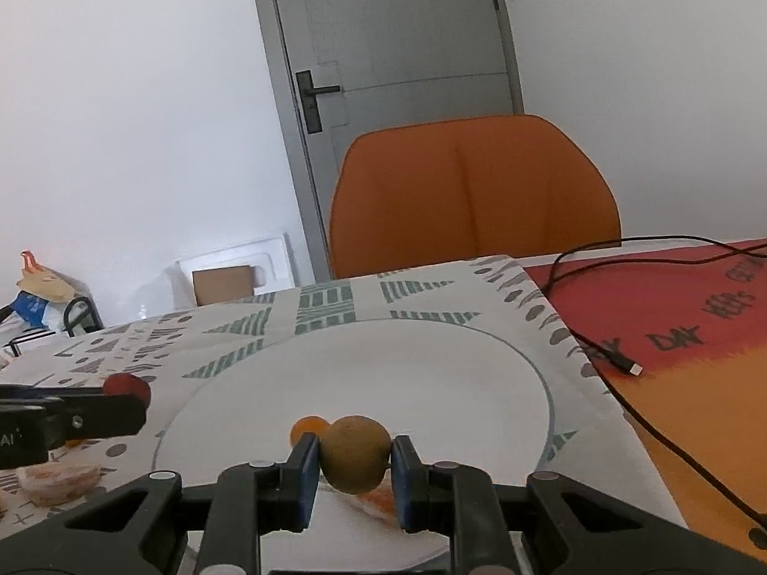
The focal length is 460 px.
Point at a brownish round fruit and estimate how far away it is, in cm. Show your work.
Position in the image: (356, 453)
Opposite edges: (355, 415), (355, 494)
Size in pixels = 494 − 415 = 79 px
True size ≈ 2.4 cm
Depth = focal length × true size / size in pixels = 460 × 2.4 / 79 = 14.0 cm
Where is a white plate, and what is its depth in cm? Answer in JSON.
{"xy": [469, 371], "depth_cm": 26.7}
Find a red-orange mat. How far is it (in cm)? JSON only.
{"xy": [715, 371], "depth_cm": 25.3}
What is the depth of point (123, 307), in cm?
173.0
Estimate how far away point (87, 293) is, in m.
1.789
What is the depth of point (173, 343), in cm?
44.8
